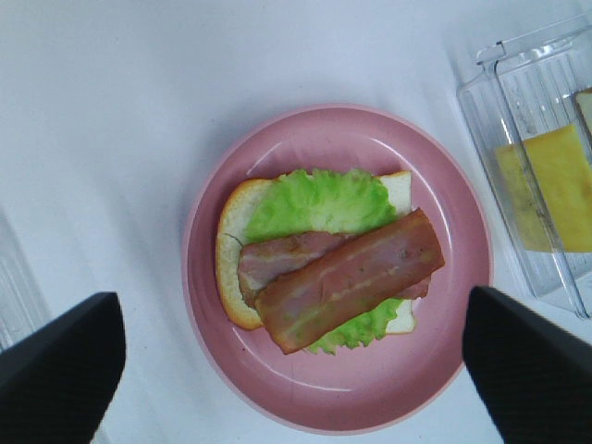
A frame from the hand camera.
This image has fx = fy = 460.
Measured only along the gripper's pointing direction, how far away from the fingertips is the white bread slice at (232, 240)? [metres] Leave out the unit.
0.152
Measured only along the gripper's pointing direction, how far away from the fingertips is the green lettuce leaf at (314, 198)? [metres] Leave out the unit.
0.170
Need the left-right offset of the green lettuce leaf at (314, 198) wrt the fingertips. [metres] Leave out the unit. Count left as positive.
-0.016
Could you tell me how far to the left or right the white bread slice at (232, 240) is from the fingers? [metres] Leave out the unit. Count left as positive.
+0.036
